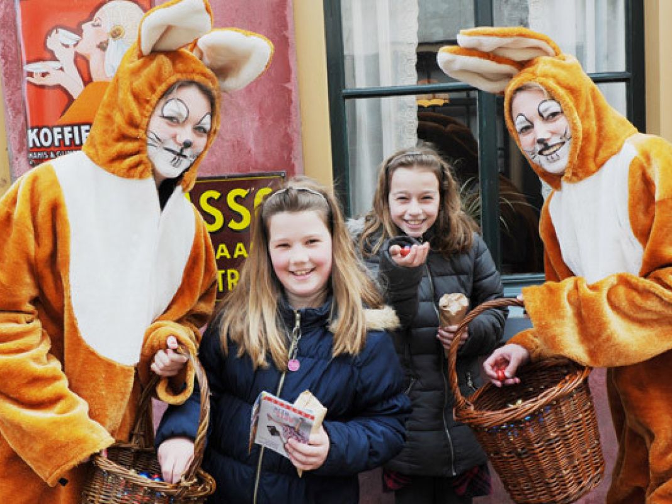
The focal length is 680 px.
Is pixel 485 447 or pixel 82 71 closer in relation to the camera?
pixel 485 447

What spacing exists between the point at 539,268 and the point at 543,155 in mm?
1495

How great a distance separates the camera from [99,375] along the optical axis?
1.99 meters

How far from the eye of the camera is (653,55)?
326 centimetres

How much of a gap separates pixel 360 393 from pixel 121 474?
71 cm

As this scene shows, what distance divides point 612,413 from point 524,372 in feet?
1.22

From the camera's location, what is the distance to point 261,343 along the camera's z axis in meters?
2.06

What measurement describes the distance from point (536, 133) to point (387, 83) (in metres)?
1.41

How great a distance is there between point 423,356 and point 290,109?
1319 mm

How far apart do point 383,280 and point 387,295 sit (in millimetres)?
65

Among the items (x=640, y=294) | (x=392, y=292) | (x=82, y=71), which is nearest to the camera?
(x=640, y=294)

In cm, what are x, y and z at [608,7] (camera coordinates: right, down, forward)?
(134, -120, 339)

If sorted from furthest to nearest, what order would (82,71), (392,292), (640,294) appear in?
1. (82,71)
2. (392,292)
3. (640,294)

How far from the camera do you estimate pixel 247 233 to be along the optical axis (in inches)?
122

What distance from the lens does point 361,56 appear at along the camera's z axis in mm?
3393

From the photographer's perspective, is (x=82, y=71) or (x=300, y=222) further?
(x=82, y=71)

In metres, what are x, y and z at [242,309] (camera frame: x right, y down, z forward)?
(-0.30, 0.18, 2.18)

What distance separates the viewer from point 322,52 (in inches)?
125

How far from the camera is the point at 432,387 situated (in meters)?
2.62

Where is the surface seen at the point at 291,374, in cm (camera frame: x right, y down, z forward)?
(-13, 37, 204)

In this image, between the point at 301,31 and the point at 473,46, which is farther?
the point at 301,31

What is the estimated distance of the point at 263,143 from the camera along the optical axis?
10.5 ft

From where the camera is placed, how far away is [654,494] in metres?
2.10
